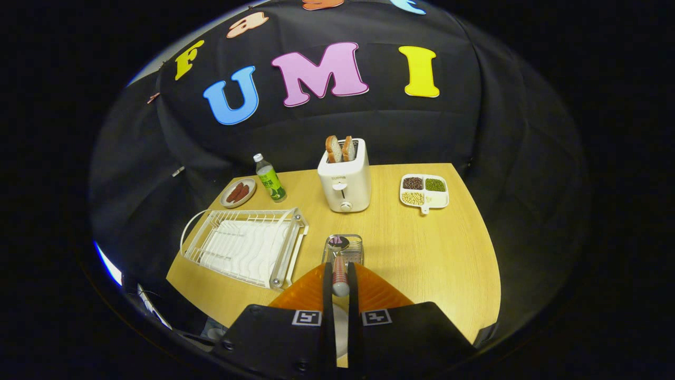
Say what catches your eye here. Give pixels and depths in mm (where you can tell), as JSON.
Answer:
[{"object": "wooden table", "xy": [432, 254], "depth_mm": 337}, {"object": "green-labelled bottle", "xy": [270, 179], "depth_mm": 536}, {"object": "small wire basket", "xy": [358, 242]}, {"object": "spoon", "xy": [338, 243]}, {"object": "white dish rack", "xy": [242, 246], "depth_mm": 446}, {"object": "white toaster", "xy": [344, 182], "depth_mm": 418}]

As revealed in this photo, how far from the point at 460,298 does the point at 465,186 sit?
16.33 inches

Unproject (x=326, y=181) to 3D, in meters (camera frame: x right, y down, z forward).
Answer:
(-0.038, -0.044, 0.427)

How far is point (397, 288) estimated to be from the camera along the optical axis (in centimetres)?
29.4

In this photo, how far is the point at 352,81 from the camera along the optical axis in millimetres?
509

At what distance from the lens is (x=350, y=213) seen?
0.498m

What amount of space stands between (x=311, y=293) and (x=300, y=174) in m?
0.688

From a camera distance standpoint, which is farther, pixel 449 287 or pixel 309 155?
pixel 309 155

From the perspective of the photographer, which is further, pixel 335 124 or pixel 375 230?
pixel 335 124

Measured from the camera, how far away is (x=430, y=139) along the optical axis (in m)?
0.654

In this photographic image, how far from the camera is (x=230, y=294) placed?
330 mm

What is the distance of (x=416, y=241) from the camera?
376 millimetres

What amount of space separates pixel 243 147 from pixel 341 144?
57.1 cm

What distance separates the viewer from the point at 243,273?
364mm

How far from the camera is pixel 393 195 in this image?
0.522 metres

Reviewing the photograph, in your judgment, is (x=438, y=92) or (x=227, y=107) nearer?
(x=438, y=92)

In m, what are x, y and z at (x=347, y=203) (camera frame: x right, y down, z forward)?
(0.015, 0.022, 0.463)

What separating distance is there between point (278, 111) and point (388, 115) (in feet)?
1.501
